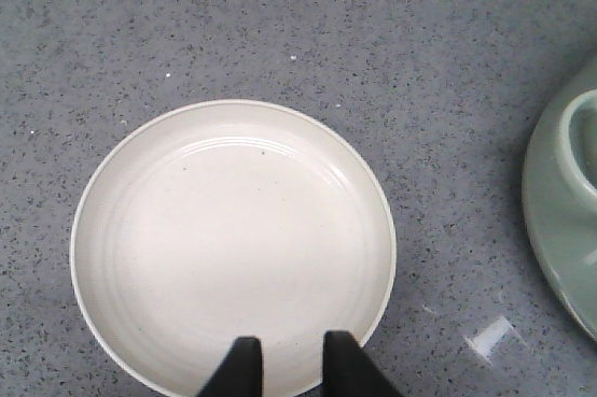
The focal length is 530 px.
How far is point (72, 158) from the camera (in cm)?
36.8
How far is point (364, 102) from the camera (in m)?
0.403
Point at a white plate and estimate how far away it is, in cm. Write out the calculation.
Pixel: (232, 221)
Opposite edges: (71, 246), (394, 255)
Size in the image = sqrt((394 - 71)^2 + (255 - 246)^2) = 323 px
Actual size ≈ 19.6 cm
Depth = focal length * actual size / size in the image = 530 * 19.6 / 323 = 32.2 cm
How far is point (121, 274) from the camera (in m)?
0.334
